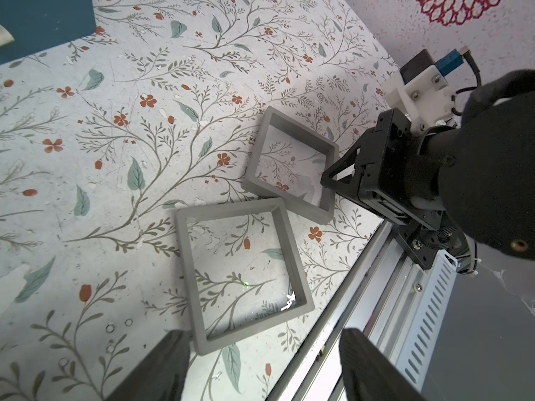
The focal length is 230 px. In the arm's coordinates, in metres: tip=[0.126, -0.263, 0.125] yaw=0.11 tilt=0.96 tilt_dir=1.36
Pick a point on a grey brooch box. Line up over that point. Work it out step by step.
Grey brooch box: pixel (278, 124)
Going straight down, the gripper lands at: (211, 330)
Offset right in the picture ≈ 0.062 m
Offset up in the picture ≈ 0.223 m
Picture right, in the arm's axes = (cos(yaw), sin(yaw)) = (cos(0.11), sin(0.11)) = (0.994, 0.110)
Picture up, in the arm's axes = (-sin(yaw), cos(yaw)) = (-0.110, 0.994)
Move = offset right × picture right + offset up × picture up = 0.062 × (0.994, 0.110) + 0.223 × (-0.110, 0.994) = (0.037, 0.228) m
New position = tip + move = (0.126, -0.263) + (0.037, 0.228) = (0.163, -0.035) m
Length of the move = √(0.037² + 0.228²) = 0.231 m
Lined up before moving (within 0.02 m)? 0.231 ≥ 0.02, so no
